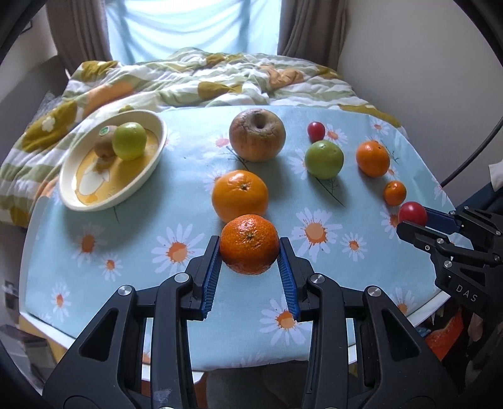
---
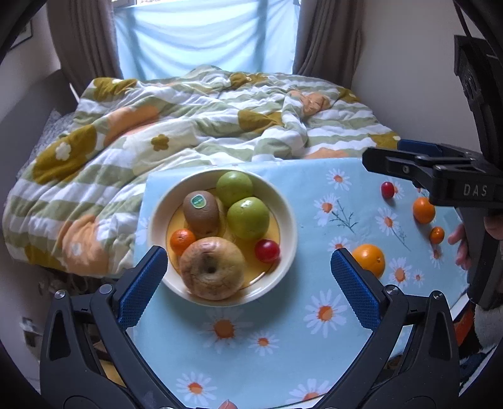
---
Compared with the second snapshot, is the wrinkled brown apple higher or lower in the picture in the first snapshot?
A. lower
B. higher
B
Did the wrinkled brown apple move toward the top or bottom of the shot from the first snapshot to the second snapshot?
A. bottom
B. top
A
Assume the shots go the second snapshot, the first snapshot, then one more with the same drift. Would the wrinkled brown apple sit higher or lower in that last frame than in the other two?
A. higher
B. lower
A
